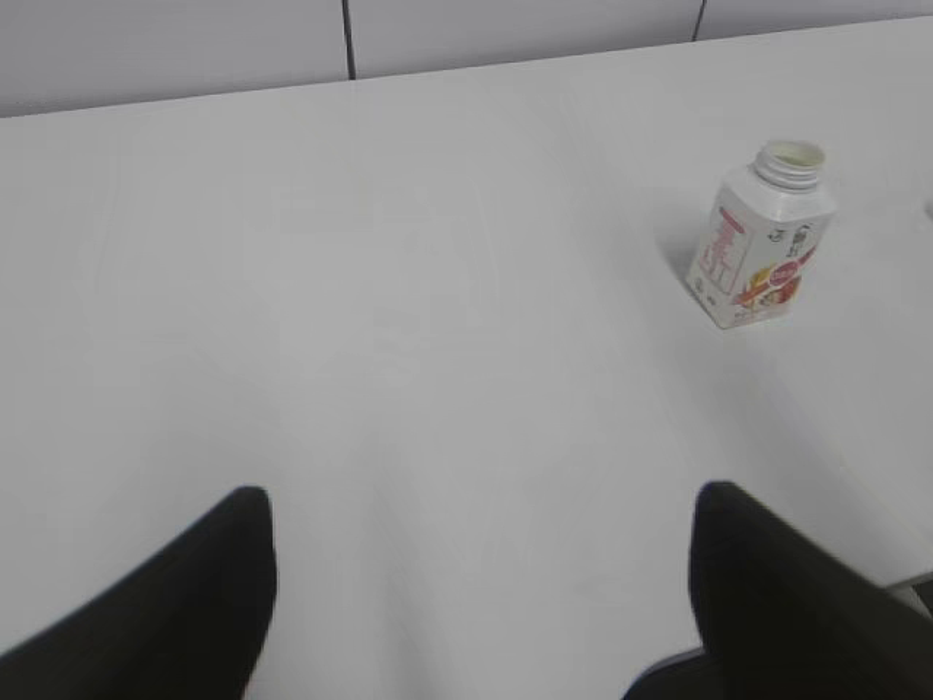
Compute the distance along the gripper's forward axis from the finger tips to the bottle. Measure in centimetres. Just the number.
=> 29.4
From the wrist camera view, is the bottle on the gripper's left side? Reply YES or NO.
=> NO
